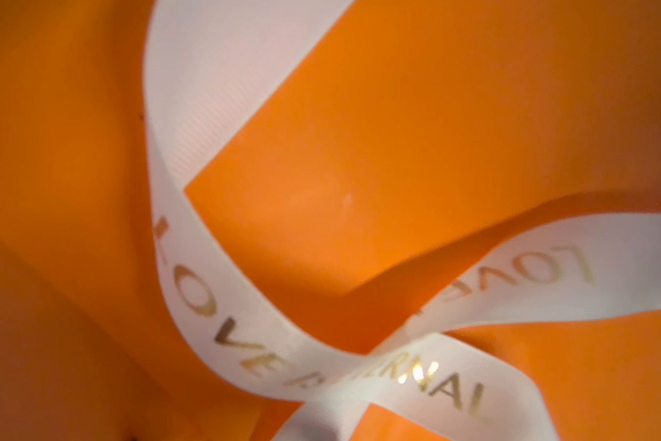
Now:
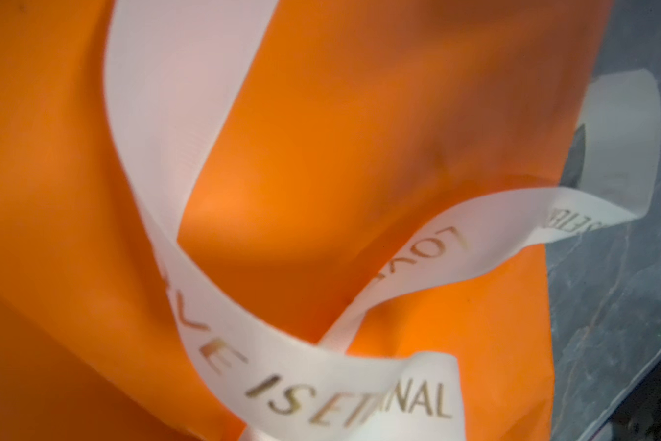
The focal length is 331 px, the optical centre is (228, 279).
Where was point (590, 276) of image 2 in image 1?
out of view
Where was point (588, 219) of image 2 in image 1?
out of view
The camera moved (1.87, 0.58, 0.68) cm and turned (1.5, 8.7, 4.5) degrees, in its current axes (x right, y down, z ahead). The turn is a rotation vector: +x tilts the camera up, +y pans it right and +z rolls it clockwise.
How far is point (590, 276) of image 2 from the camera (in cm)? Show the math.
Same point in image 1: out of view, so can't triangulate
Depth by eye ≈ 20.7 cm
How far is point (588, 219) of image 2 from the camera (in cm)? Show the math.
Same point in image 1: out of view, so can't triangulate
Depth by eye ≈ 11.6 cm
